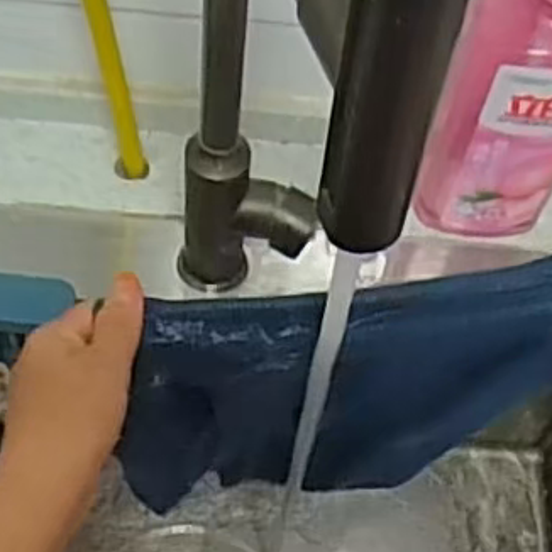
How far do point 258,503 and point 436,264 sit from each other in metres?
0.26

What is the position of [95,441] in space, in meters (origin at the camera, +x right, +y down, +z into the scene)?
(-0.078, 0.072, 0.423)

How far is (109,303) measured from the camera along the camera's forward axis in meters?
0.47

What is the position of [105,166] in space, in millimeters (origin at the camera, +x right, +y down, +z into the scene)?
(-128, -82, 749)

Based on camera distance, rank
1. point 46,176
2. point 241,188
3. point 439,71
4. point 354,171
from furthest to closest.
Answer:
point 46,176, point 241,188, point 354,171, point 439,71

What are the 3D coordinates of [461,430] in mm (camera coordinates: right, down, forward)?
(109, 91, 580)

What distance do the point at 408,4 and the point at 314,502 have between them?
0.59 m

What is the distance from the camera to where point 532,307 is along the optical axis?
0.49 metres

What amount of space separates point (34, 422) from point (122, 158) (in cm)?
35.3

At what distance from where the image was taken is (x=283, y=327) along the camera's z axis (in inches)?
19.31

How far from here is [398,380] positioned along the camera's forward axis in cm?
54.6

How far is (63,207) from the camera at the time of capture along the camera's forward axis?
0.73 m

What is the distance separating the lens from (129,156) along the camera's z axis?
73.3 cm

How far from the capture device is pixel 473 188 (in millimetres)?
686

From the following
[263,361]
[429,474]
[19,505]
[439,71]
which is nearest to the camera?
[439,71]

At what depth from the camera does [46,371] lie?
43.5cm

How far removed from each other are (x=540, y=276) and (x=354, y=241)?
0.15 m

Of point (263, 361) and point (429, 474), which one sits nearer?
point (263, 361)

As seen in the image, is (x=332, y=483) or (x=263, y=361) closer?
(x=263, y=361)

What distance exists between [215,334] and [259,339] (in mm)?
23

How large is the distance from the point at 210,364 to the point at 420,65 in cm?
24.0

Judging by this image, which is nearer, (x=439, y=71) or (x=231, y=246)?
(x=439, y=71)

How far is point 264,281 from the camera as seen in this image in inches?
28.45
